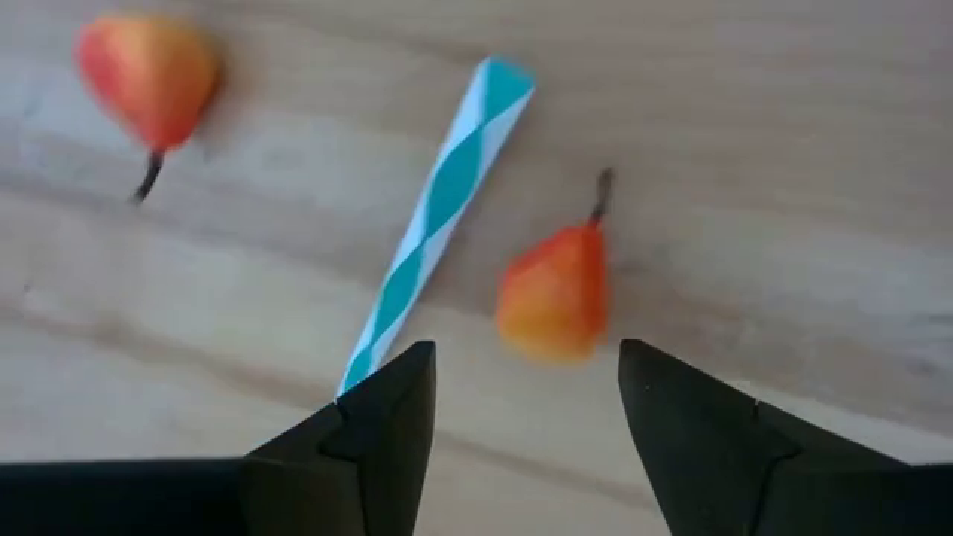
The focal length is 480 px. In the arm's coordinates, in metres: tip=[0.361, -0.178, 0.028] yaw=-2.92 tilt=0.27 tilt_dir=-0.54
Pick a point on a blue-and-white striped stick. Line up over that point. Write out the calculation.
Blue-and-white striped stick: pixel (501, 88)
Spot straight below the gripper: (527, 348)
Error right in the picture ≈ -0.008 m
Error up in the picture ≈ 0.062 m
Picture right, in the arm's axes = (cos(yaw), sin(yaw)) = (cos(-2.92), sin(-2.92)) = (-0.976, -0.220)
Picture up, in the arm's axes = (-sin(yaw), cos(yaw)) = (0.220, -0.976)
Move = error right × picture right + error up × picture up = -0.008 × (-0.976, -0.220) + 0.062 × (0.220, -0.976) = (0.021, -0.059) m
Goal = tip + move = (0.361, -0.178) + (0.021, -0.059) = (0.382, -0.237) m
Distance to move = √(0.021² + (-0.059)²) = 0.063 m
Lined up before the move (within 0.02 m)? 0.063 ≥ 0.02, so no
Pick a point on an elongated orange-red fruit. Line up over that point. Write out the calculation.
Elongated orange-red fruit: pixel (554, 300)
Spot straight below the gripper: (527, 348)
Error right in the picture ≈ 0.006 m
Error up in the picture ≈ 0.013 m
Picture right, in the arm's axes = (cos(yaw), sin(yaw)) = (cos(-2.92), sin(-2.92)) = (-0.976, -0.220)
Picture up, in the arm's axes = (-sin(yaw), cos(yaw)) = (0.220, -0.976)
Move = error right × picture right + error up × picture up = 0.006 × (-0.976, -0.220) + 0.013 × (0.220, -0.976) = (-0.003, -0.014) m
Goal = tip + move = (0.361, -0.178) + (-0.003, -0.014) = (0.358, -0.192) m
Distance to move = √((-0.003)² + (-0.014)²) = 0.014 m
Lined up before the move (within 0.02 m)? 0.014 < 0.02, so yes
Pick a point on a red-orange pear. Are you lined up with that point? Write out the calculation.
Red-orange pear: pixel (151, 66)
Spot straight below the gripper: (527, 348)
Error right in the picture ≈ -0.097 m
Error up in the picture ≈ 0.070 m
Picture right, in the arm's axes = (cos(yaw), sin(yaw)) = (cos(-2.92), sin(-2.92)) = (-0.976, -0.220)
Picture up, in the arm's axes = (-sin(yaw), cos(yaw)) = (0.220, -0.976)
Move = error right × picture right + error up × picture up = -0.097 × (-0.976, -0.220) + 0.070 × (0.220, -0.976) = (0.110, -0.047) m
Goal = tip + move = (0.361, -0.178) + (0.110, -0.047) = (0.471, -0.225) m
Distance to move = √(0.110² + (-0.047)²) = 0.120 m
Lined up (within 0.02 m)? 0.120 ≥ 0.02, so no
